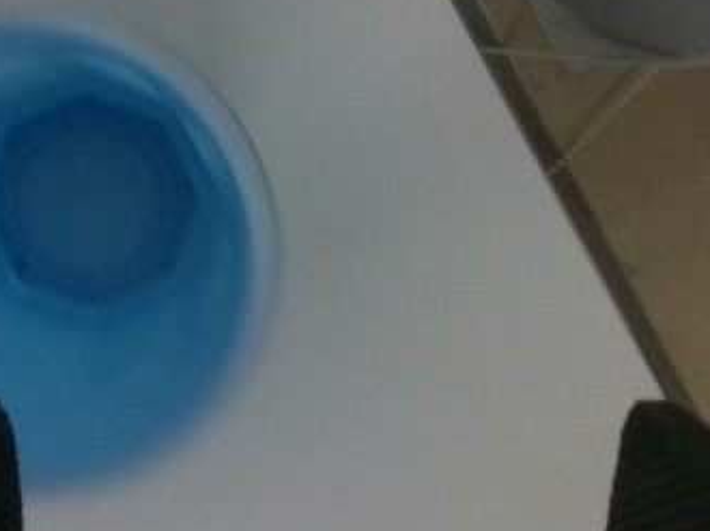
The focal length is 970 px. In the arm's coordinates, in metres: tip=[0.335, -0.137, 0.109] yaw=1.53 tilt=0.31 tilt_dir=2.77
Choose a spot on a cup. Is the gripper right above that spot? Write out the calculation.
Cup: at (33, 246)
Going straight down, the gripper lands at: (243, 341)
Gap right in the image ≈ -0.046 m
Gap up in the image ≈ 0.022 m
Image right, in the arm's axes = (cos(yaw), sin(yaw)) = (cos(1.53), sin(1.53)) = (0.041, 0.999)
Image up, in the arm's axes = (-sin(yaw), cos(yaw)) = (-0.999, 0.041)
Move = gap right × image right + gap up × image up = -0.046 × (0.041, 0.999) + 0.022 × (-0.999, 0.041) = (-0.024, -0.045) m
Goal = tip + move = (0.335, -0.137) + (-0.024, -0.045) = (0.311, -0.182) m
Distance to move = √((-0.024)² + (-0.045)²) = 0.051 m
Lined up (within 0.02 m)? 0.051 ≥ 0.02, so no
